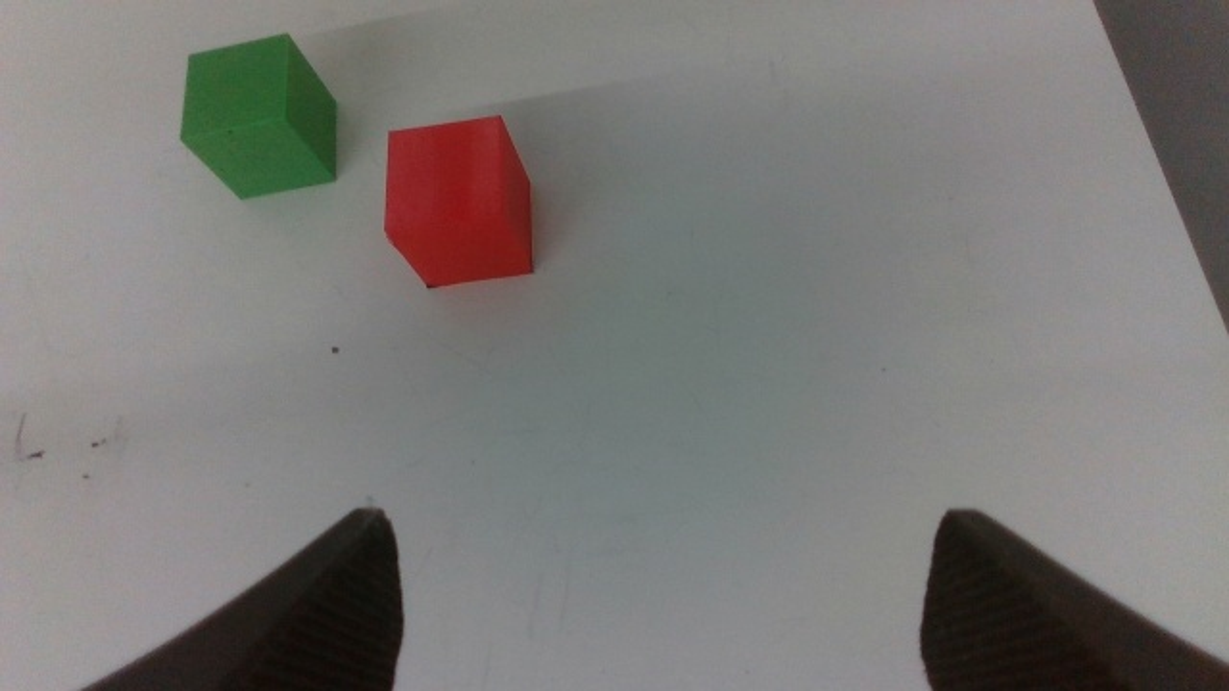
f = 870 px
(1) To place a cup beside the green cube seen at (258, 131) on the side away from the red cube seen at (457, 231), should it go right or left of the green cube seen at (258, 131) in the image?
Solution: left
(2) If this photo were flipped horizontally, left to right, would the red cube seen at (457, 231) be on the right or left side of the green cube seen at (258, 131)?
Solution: left
